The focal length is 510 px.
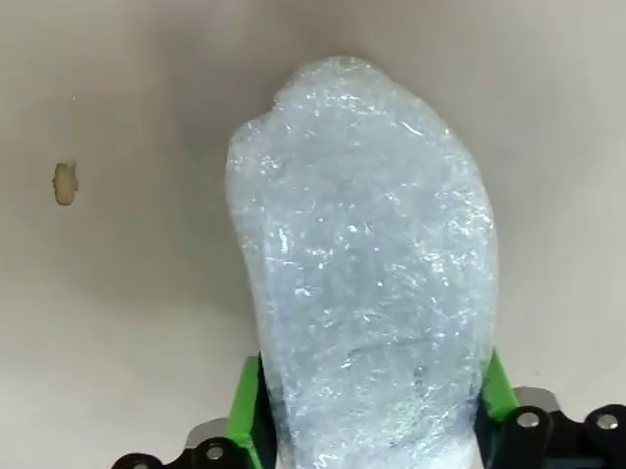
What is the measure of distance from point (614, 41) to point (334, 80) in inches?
4.84

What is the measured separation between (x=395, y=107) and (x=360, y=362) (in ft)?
0.190

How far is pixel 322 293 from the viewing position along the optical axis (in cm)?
11.2

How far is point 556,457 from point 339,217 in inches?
2.74

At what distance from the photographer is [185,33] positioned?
14.6cm

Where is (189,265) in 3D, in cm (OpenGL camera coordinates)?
(-4.4, -1.1, -18.0)

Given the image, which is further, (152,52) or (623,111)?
(623,111)

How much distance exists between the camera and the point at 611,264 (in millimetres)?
199

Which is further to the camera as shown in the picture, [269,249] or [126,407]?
[126,407]

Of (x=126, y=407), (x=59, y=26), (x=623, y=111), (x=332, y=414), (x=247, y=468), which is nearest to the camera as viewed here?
(x=247, y=468)

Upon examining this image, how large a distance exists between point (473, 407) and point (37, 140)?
158 millimetres

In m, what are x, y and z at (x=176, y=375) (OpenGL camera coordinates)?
(-0.057, -0.058, -0.202)

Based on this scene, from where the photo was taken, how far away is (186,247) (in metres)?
0.177

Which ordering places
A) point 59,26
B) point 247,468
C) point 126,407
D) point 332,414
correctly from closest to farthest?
point 247,468 → point 332,414 → point 59,26 → point 126,407

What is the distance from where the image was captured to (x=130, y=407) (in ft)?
0.682

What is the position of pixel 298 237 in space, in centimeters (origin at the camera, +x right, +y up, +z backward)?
(-0.3, -0.1, -10.9)

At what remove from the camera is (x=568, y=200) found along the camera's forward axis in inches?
7.21

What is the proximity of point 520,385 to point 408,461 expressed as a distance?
127 mm

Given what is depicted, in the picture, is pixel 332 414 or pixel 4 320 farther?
pixel 4 320

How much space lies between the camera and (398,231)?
0.108 metres

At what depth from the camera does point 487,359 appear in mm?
119

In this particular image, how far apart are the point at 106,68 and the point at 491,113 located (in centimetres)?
12.9

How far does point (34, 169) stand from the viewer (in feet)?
0.523
